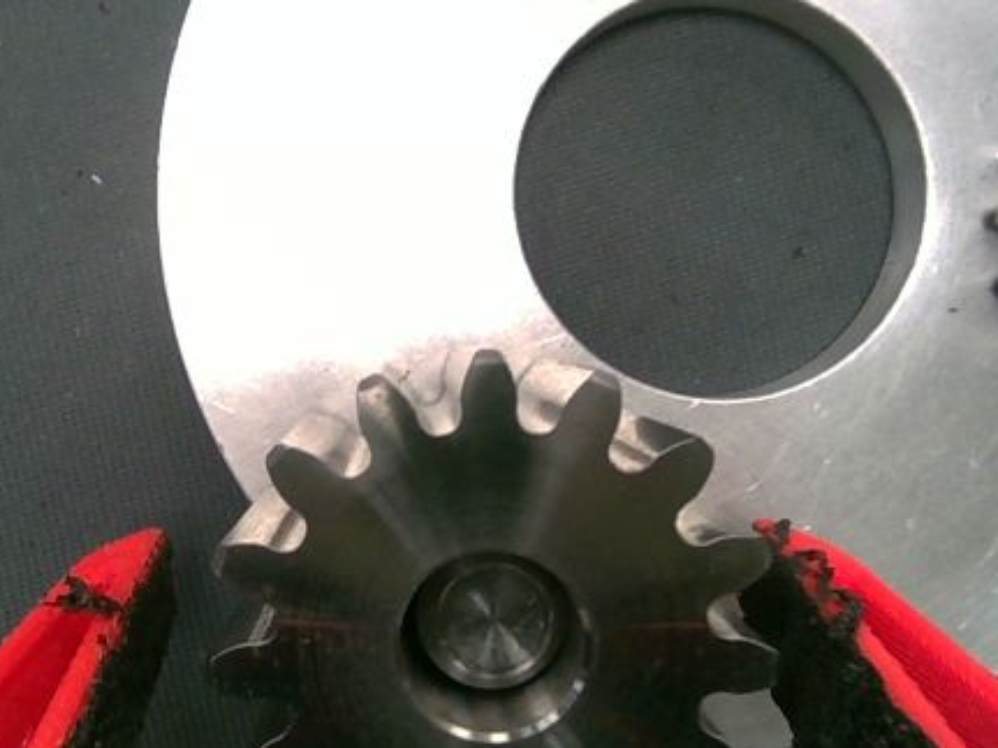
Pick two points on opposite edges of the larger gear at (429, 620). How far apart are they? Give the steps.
True span: about 4.4 cm
Edges: (252, 625), (734, 614)
Span in the image = sqrt((734 - 252)^2 + (625 - 614)^2) = 482 px
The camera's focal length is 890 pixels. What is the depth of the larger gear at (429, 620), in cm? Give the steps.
Depth = focal length * true span / span in the image = 890 * 4.4 / 482 = 8.1 cm
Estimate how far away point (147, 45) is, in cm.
11.8
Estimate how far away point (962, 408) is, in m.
0.11
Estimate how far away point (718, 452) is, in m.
0.11
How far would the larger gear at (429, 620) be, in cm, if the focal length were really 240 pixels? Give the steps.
Depth = focal length * true span / span in the image = 240 * 4.4 / 482 = 2.2 cm
